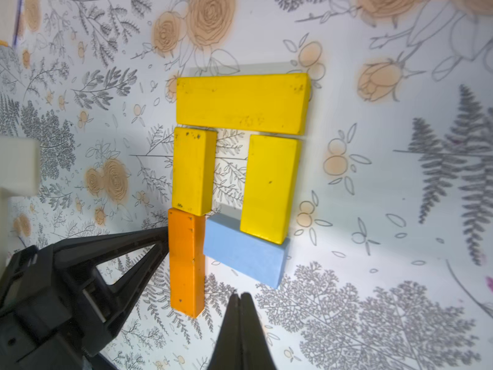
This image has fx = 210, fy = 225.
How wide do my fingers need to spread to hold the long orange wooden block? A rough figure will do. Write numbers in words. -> three centimetres
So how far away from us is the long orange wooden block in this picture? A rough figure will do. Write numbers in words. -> seventeen centimetres
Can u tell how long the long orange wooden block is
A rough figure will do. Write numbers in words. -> nine centimetres
